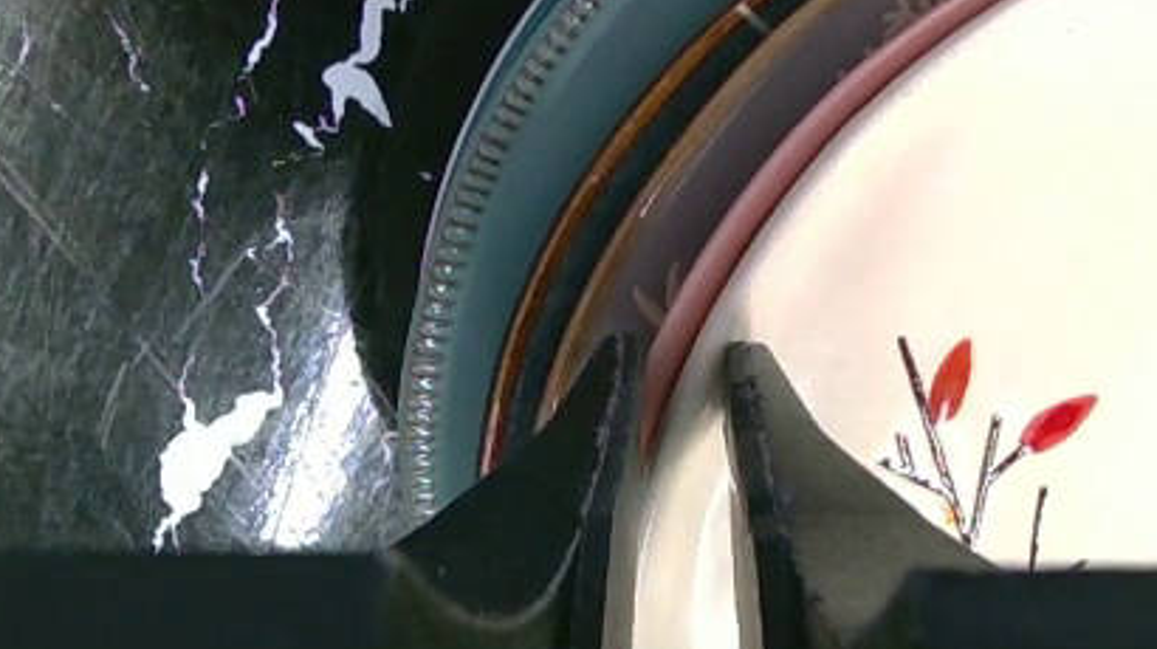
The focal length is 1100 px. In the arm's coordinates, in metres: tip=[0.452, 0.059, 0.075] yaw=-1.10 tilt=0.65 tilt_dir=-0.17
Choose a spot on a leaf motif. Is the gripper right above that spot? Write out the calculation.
Leaf motif: at (946, 393)
Spot straight below the gripper: (695, 370)
Offset right in the picture ≈ 0.040 m
Offset up in the picture ≈ -0.010 m
Picture right, in the arm's axes = (cos(yaw), sin(yaw)) = (cos(-1.10), sin(-1.10)) = (0.454, -0.891)
Picture up, in the arm's axes = (-sin(yaw), cos(yaw)) = (0.891, 0.454)
Move = offset right * picture right + offset up * picture up = 0.040 * (0.454, -0.891) + (-0.010) * (0.891, 0.454) = (0.009, -0.040) m
New position = tip + move = (0.452, 0.059) + (0.009, -0.040) = (0.461, 0.019) m
Distance to move = sqrt(0.009^2 + (-0.040)^2) = 0.041 m
Lined up (within 0.02 m)? 0.041 >= 0.02, so no
